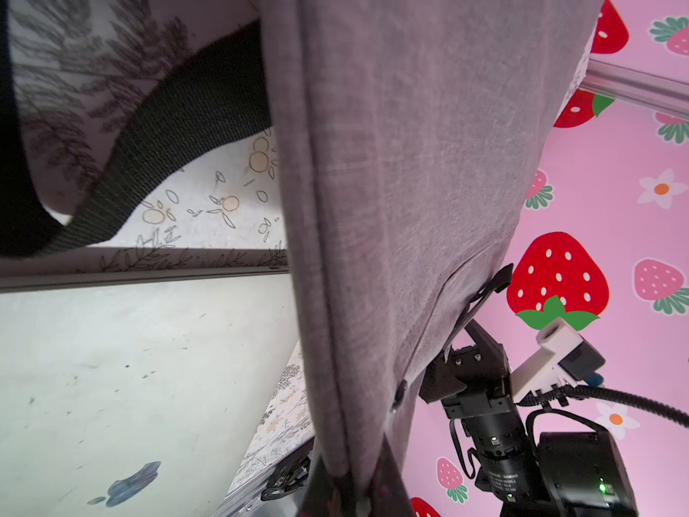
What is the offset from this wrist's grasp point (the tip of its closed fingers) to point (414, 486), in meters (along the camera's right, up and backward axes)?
(0.176, -0.489, -0.616)

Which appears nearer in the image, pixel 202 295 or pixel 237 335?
pixel 202 295

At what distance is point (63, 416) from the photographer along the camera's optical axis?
0.461 ft

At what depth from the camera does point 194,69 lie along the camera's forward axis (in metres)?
0.103

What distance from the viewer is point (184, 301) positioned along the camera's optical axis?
15.5cm

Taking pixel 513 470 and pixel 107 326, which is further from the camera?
pixel 513 470

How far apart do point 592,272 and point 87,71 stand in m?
0.718

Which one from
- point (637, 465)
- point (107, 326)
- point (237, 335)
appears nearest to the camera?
point (107, 326)

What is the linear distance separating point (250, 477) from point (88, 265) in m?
0.356

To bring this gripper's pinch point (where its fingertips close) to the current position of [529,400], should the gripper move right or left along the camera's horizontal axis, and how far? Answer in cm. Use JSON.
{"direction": "right", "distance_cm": 17.6}

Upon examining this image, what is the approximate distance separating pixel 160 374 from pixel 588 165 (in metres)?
0.735

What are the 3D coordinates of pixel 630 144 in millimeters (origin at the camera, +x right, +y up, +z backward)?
(530, 197, -516)

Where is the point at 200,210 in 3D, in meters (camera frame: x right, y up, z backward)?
(-0.065, 0.020, -0.136)

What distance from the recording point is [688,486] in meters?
0.443

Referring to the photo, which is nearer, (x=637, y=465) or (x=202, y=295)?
(x=202, y=295)

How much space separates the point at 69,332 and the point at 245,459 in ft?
0.889

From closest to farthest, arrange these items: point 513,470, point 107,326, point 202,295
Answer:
point 107,326, point 202,295, point 513,470

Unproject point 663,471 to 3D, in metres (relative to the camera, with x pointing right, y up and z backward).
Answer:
(0.554, -0.345, -0.462)

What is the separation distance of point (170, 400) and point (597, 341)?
688mm

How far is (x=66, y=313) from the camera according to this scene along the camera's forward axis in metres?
0.119

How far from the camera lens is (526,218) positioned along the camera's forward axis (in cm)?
60.3

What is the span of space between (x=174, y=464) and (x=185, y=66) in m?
0.259

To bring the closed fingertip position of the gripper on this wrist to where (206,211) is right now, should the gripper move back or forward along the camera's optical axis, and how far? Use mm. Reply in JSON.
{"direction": "forward", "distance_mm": 46}

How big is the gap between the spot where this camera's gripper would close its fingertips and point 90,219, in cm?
11.0

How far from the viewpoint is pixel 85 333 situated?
0.420 feet

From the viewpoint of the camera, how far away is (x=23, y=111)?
0.086 meters

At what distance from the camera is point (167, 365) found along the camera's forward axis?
17.0cm
